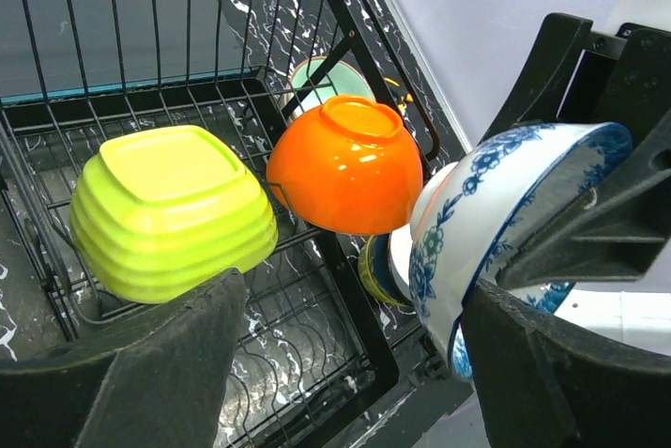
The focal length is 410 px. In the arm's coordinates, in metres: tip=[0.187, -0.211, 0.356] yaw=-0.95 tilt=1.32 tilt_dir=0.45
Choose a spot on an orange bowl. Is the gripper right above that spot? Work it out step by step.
Orange bowl: at (344, 162)
Going straight down, the gripper lands at: (173, 353)
Offset right in the picture ≈ 0.035 m
Offset up in the picture ≈ 0.094 m
Picture right, in the arm's axes = (cos(yaw), sin(yaw)) = (cos(-0.95), sin(-0.95)) = (0.582, -0.813)
Picture up, in the arm's axes = (-sin(yaw), cos(yaw)) = (0.813, 0.582)
Move = offset right × picture right + offset up × picture up = 0.035 × (0.582, -0.813) + 0.094 × (0.813, 0.582) = (0.097, 0.026) m
Target = tip + move = (0.187, -0.211) + (0.097, 0.026) = (0.284, -0.185) m
Length of the move = √(0.097² + 0.026²) = 0.100 m
Lined up (within 0.02 m)? 0.100 ≥ 0.02, so no
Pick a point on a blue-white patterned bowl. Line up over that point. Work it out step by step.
Blue-white patterned bowl: at (543, 162)
Going straight down, the gripper lands at: (173, 353)
Offset right in the picture ≈ 0.035 m
Offset up in the picture ≈ 0.029 m
Picture right, in the arm's axes = (cos(yaw), sin(yaw)) = (cos(-0.95), sin(-0.95)) = (0.582, -0.813)
Picture up, in the arm's axes = (-sin(yaw), cos(yaw)) = (0.813, 0.582)
Move = offset right × picture right + offset up × picture up = 0.035 × (0.582, -0.813) + 0.029 × (0.813, 0.582) = (0.044, -0.012) m
Target = tip + move = (0.187, -0.211) + (0.044, -0.012) = (0.231, -0.223) m
Length of the move = √(0.044² + (-0.012)²) = 0.046 m
Already lined up (within 0.02 m)? 0.046 ≥ 0.02, so no
